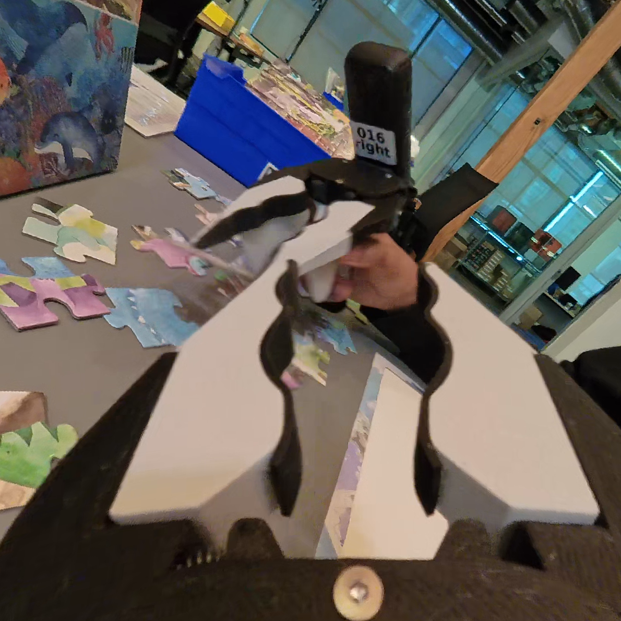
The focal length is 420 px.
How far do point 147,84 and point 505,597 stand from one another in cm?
76.9

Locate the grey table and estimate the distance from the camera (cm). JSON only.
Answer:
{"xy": [43, 358], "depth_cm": 20.0}

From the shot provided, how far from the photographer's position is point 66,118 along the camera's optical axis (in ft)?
0.965

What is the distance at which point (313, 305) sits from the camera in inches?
16.32

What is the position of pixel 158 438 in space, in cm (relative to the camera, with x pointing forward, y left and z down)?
(7.8, 2.5, 2.2)

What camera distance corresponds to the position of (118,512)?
0.221 ft

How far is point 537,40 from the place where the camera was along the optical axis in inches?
154.23

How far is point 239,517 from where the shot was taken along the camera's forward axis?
0.067 m

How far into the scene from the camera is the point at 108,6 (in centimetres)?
29.4

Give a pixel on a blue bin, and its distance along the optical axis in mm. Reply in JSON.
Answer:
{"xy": [233, 126], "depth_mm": 541}

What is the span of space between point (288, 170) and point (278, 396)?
0.267 metres

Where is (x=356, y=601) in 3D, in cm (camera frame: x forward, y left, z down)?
(5.2, -0.6, 3.6)

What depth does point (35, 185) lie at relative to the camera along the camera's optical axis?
0.945 ft

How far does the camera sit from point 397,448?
1.005 feet
